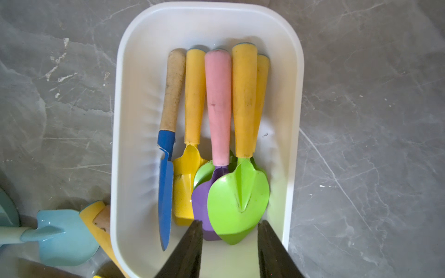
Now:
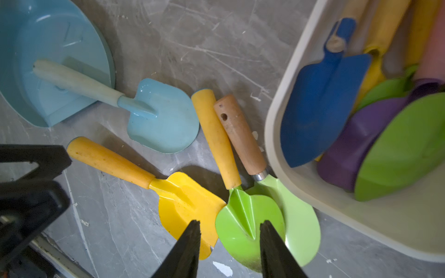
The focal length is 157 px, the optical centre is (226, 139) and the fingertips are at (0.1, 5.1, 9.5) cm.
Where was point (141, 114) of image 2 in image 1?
[49, 238]
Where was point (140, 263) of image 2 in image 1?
out of view
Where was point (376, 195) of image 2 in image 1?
[241, 237]
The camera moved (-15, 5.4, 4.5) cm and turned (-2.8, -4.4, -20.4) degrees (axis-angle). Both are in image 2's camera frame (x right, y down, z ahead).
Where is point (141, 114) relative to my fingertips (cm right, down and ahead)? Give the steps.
Match in image 1: (49, 238)
Lens distortion: small
Corrected for the turn = (49, 238) rotated by (2.8, 4.4, 20.4) degrees = (58, 162)
Disparity in x = 58 - 141 = -83 px
Pixels from centre = 58 - 226 = -168 px
Depth = (focal length · move right - pixels from centre · move ahead) / disparity = (157 · (-15) - (-168) · 4.5) / (-83) = (-2355 - (-756)) / (-83) = -1599 / (-83) = 19.3 cm
Right of the camera ≈ -10.6 cm
Down from the camera ≈ -2.9 cm
Offset = (right, down, depth) - fingertips = (-10.6, -2.9, 19.3) - (0.1, 5.1, 9.5) = (-10.7, -8.0, 9.8) cm
Between the fingers? no
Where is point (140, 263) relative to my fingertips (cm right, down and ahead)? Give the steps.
Match in image 1: out of view, so can't triangulate
Estimated depth ≈ 21.4 cm
Right of the camera ≈ -11.8 cm
Down from the camera ≈ 15.9 cm
Offset = (right, down, depth) - fingertips = (-11.8, 15.9, 21.4) - (0.1, 5.1, 9.5) = (-11.9, 10.8, 11.9) cm
Between the fingers? no
